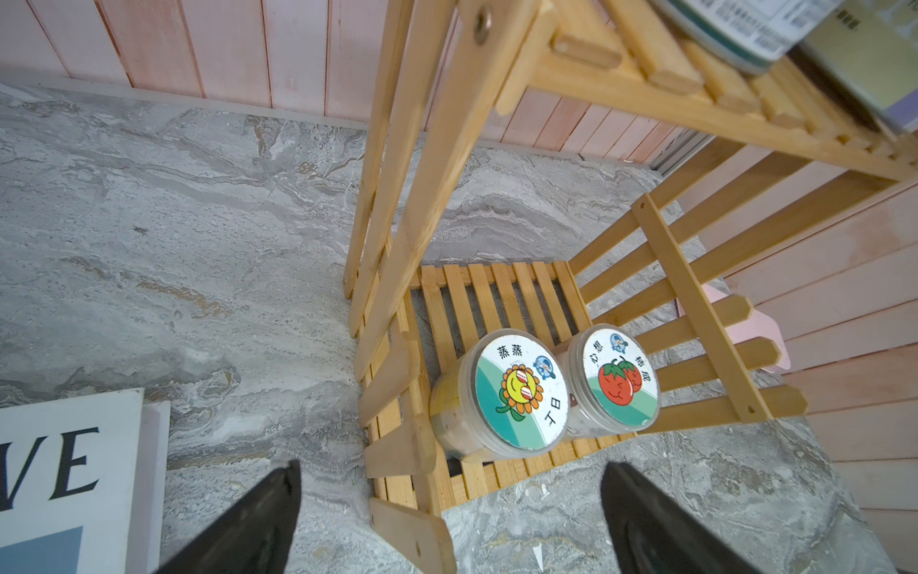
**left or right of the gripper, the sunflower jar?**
right

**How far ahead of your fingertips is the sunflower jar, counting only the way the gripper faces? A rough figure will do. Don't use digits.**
one hundred nine millimetres

